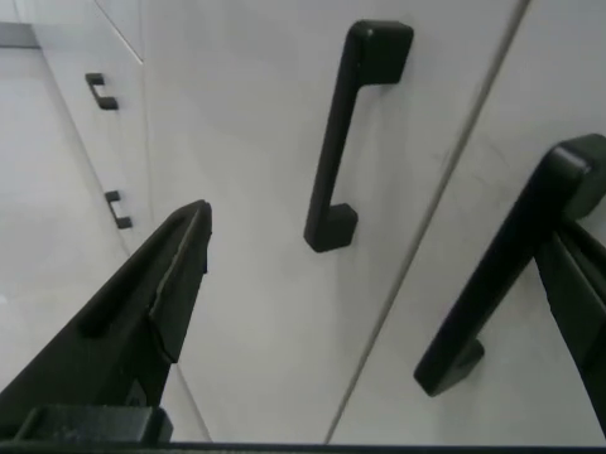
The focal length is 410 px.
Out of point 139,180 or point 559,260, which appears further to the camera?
point 139,180

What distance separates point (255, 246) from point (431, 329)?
143 mm

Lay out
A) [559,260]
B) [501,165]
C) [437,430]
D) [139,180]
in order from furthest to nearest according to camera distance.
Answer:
1. [139,180]
2. [437,430]
3. [501,165]
4. [559,260]

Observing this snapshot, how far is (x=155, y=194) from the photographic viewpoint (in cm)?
46.3

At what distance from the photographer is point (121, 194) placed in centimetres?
66.5

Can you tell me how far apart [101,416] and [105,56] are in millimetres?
571

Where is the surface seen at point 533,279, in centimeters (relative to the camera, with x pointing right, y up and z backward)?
(7.1, -1.6, -12.0)

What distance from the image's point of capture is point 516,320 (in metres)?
0.129

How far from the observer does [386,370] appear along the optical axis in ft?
0.641

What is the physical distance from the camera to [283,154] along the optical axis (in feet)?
0.724

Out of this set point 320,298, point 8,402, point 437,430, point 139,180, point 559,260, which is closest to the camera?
point 8,402

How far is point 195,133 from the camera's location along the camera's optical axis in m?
0.317

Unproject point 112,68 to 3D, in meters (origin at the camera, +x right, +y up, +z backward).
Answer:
(-0.224, 0.188, -0.504)

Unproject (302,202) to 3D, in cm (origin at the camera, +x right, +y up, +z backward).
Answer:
(0.0, 1.3, -21.7)

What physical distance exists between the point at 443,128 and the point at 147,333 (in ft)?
0.357

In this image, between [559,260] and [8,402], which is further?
[559,260]

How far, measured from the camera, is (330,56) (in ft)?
0.563

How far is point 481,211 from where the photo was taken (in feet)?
0.438

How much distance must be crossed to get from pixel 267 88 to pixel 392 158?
91mm

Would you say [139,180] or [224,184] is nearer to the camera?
[224,184]

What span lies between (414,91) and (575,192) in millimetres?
71

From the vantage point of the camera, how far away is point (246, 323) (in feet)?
1.068

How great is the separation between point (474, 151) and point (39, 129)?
1.494m
